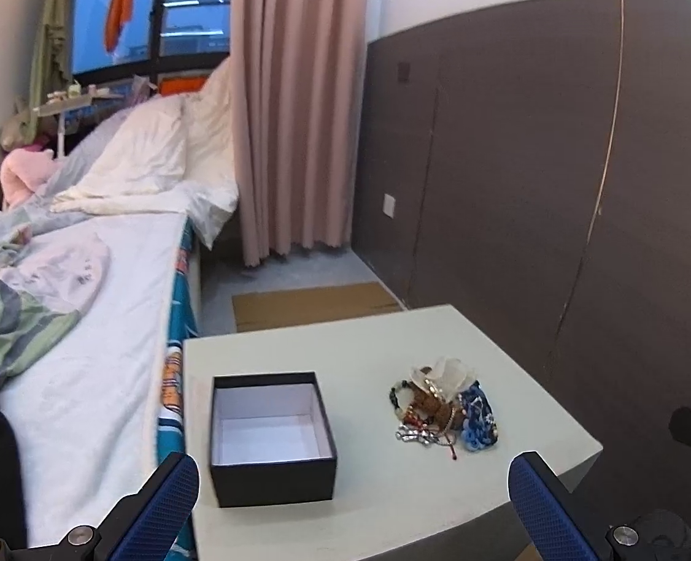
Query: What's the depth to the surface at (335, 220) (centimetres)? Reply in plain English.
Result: Seen from the camera, the surface at (335, 220) lies at a depth of 198 centimetres.
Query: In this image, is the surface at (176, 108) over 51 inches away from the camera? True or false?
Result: True
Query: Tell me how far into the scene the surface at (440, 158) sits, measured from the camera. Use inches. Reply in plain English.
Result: In camera coordinates, the surface at (440, 158) has a depth of 50 inches.
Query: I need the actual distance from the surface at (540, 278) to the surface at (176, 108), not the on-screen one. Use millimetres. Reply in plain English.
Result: The distance of the surface at (540, 278) from the surface at (176, 108) is about 1779 millimetres.
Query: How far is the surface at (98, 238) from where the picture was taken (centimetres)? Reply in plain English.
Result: From the lens, the surface at (98, 238) is about 87 centimetres away.
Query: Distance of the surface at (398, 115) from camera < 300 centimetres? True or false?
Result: True
